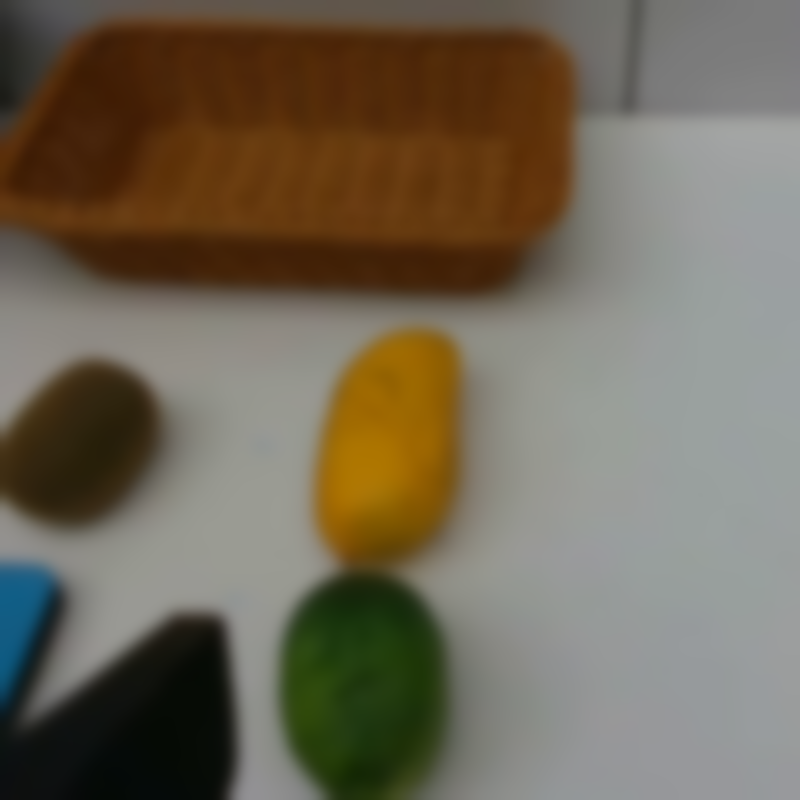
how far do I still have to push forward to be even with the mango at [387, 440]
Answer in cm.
27.2 centimetres
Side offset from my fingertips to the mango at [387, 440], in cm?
6.1 centimetres to the left
